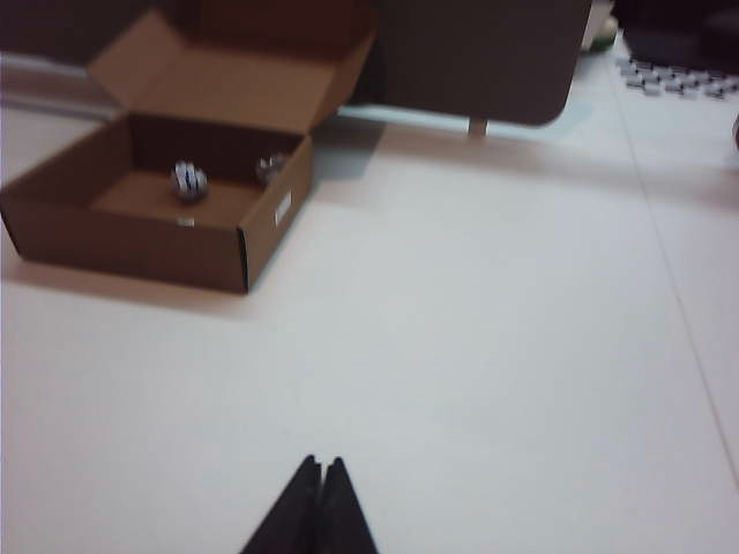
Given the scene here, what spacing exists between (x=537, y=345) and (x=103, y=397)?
11.98 inches

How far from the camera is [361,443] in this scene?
32.2 centimetres

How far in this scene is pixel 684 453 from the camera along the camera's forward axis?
32.8 centimetres

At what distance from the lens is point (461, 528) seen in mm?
283

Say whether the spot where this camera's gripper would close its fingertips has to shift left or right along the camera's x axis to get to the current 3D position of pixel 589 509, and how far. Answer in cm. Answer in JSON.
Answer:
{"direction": "right", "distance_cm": 12.8}

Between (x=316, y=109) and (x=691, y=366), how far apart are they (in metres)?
0.426

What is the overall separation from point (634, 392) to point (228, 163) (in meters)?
0.440

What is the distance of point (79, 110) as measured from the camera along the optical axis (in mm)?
707

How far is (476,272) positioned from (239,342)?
21.2 centimetres

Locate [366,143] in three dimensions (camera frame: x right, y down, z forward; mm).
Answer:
(-12, -169, 675)

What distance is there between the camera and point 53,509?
0.279m

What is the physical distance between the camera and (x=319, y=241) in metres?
0.494

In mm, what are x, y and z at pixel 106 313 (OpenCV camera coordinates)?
(-205, 29, 402)

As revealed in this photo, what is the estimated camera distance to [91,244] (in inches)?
16.29

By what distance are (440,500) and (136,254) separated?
289mm

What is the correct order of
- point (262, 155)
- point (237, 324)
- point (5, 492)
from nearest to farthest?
point (5, 492)
point (237, 324)
point (262, 155)

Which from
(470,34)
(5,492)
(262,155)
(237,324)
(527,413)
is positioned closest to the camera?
(5,492)

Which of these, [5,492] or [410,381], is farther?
[410,381]

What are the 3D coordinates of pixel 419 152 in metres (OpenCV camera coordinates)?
(0.055, -0.154, 0.660)

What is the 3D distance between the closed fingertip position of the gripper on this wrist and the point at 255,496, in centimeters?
22.1

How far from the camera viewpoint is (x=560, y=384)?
14.48 inches

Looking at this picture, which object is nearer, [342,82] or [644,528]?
[644,528]

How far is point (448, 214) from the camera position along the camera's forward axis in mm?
545

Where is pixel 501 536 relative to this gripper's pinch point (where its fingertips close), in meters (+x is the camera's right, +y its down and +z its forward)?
(0.076, 0.101, 0.184)

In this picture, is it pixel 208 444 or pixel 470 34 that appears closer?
pixel 208 444

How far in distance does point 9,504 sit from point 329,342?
0.208m

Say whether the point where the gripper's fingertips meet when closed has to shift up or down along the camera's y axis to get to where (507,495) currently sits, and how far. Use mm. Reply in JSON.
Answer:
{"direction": "down", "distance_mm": 88}
